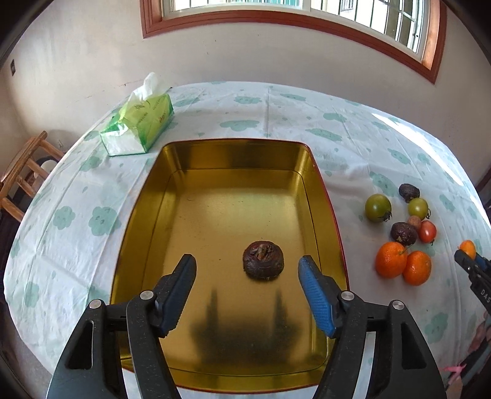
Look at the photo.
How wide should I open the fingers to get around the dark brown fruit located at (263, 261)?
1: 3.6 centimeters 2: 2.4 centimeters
1: 3.6 centimeters
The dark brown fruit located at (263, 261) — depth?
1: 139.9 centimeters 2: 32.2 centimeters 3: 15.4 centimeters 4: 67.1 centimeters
3: 15.4 centimeters
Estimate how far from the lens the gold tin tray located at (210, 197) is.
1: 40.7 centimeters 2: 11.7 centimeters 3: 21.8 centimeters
3: 21.8 centimeters
